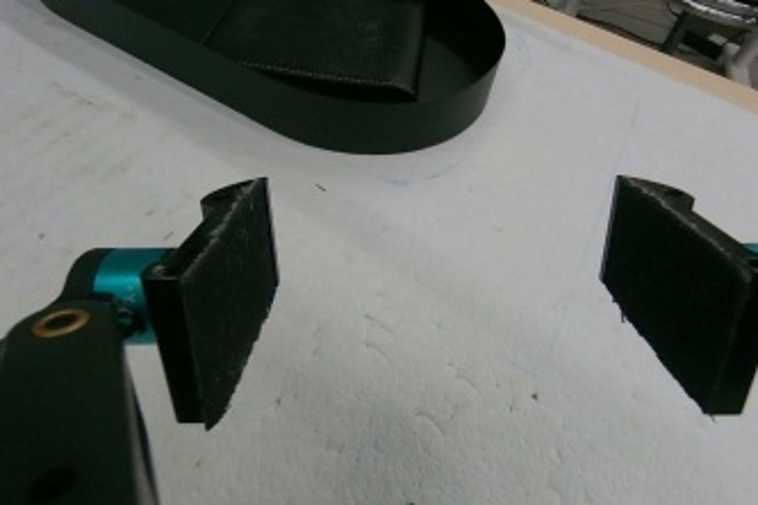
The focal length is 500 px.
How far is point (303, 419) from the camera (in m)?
0.16
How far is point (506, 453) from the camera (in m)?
0.16
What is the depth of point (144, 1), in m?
0.29
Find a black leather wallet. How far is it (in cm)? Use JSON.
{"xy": [335, 39], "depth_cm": 26.3}
